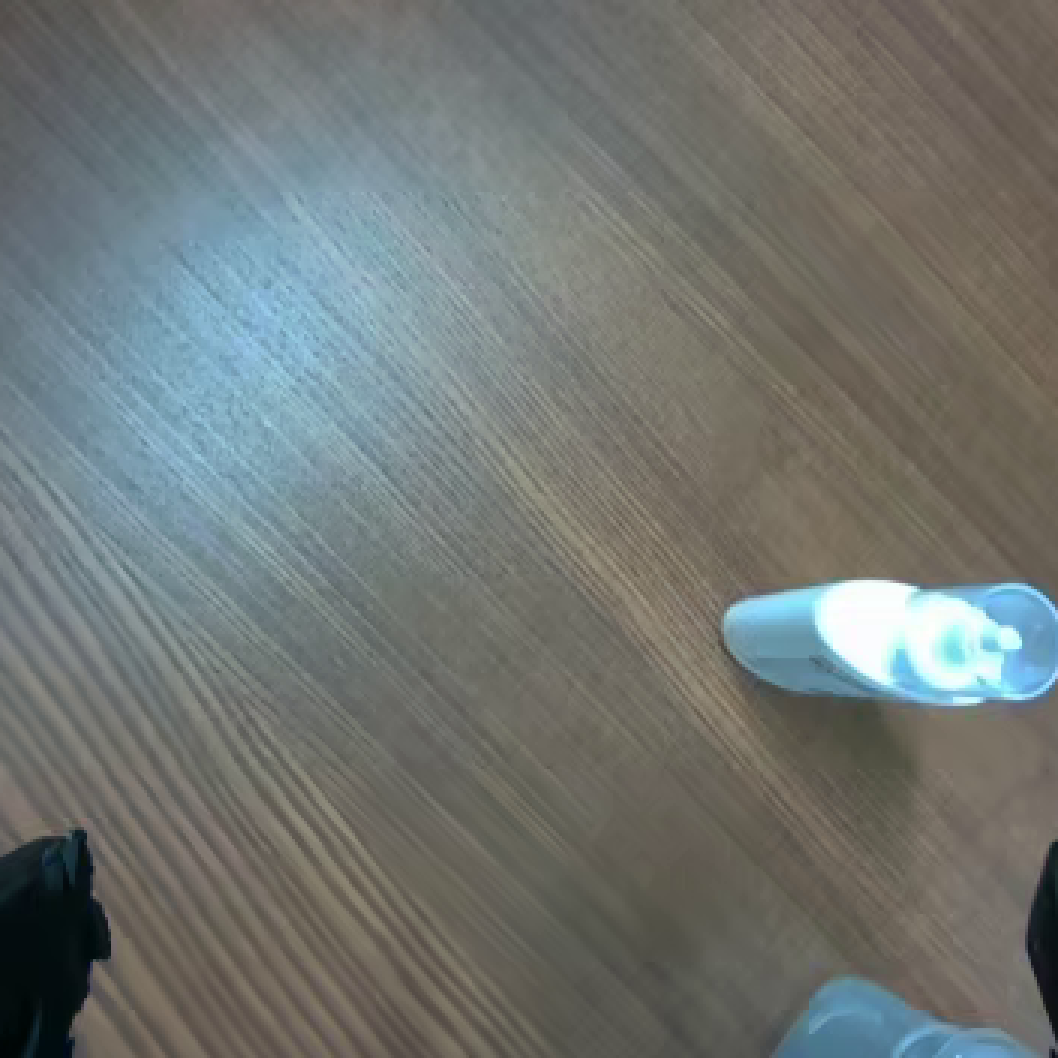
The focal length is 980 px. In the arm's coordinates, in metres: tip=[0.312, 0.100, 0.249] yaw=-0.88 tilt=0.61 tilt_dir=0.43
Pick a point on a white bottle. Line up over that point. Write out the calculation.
White bottle: at (864, 635)
Where the gripper would land: (436, 730)
Error right in the picture ≈ 0.117 m
Error up in the picture ≈ 0.032 m
Picture right, in the arm's axes = (cos(yaw), sin(yaw)) = (cos(-0.88), sin(-0.88)) = (0.637, -0.771)
Picture up, in the arm's axes = (-sin(yaw), cos(yaw)) = (0.771, 0.637)
Move = error right × picture right + error up × picture up = 0.117 × (0.637, -0.771) + 0.032 × (0.771, 0.637) = (0.099, -0.070) m
New position = tip + move = (0.312, 0.100) + (0.099, -0.070) = (0.411, 0.030) m
Distance to move = √(0.099² + (-0.070)²) = 0.121 m
Lined up before moving (within 0.02 m)? 0.121 ≥ 0.02, so no
